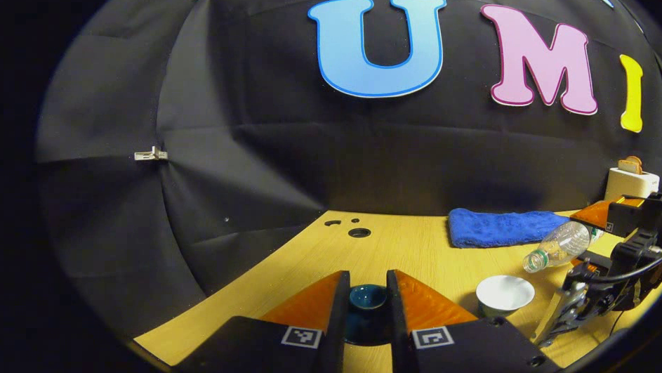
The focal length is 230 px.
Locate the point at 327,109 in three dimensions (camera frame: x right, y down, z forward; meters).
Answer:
(-0.012, -0.208, 0.506)

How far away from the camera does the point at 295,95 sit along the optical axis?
51.0cm

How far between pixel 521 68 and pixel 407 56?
0.926 ft

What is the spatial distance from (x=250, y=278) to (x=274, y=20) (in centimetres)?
68.6

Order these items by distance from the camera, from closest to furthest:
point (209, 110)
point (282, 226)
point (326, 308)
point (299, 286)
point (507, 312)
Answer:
point (326, 308), point (507, 312), point (299, 286), point (209, 110), point (282, 226)

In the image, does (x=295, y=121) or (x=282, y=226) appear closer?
(x=295, y=121)

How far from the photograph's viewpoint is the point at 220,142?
593 mm

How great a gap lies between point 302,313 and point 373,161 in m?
0.486

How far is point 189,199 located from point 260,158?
26.5cm

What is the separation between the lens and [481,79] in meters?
0.352

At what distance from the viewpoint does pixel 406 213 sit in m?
0.607

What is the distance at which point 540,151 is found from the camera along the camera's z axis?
353 millimetres

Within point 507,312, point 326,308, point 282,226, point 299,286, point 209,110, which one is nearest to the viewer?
point 326,308

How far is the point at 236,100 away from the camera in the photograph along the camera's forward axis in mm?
557

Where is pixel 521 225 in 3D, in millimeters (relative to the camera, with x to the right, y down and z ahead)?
(454, 125, 386)

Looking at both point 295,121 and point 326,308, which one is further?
point 295,121

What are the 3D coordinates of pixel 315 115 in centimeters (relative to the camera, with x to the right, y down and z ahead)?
(-4.2, -19.7, 52.3)

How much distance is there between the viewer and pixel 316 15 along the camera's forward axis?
39.2 cm

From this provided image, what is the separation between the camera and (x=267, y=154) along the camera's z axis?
24.62 inches

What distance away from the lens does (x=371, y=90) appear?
438mm

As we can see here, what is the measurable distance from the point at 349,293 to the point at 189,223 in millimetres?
629

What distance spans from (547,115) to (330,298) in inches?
23.45

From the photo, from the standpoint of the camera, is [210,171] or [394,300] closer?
[394,300]
